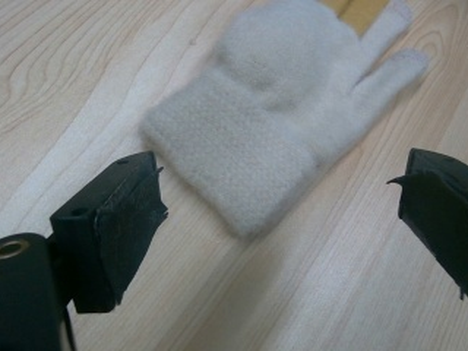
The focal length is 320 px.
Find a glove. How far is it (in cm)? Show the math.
Pixel: (256, 127)
Edges: (230, 28), (350, 148)
Size in the image = √((350 - 230)² + (148 - 28)²) = 170 px
Physical size ≈ 8.9 cm
Depth = focal length × physical size / size in the image = 320 × 8.9 / 170 = 16.8 cm
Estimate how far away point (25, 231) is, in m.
0.134
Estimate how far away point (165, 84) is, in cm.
17.1
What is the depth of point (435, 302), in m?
0.157
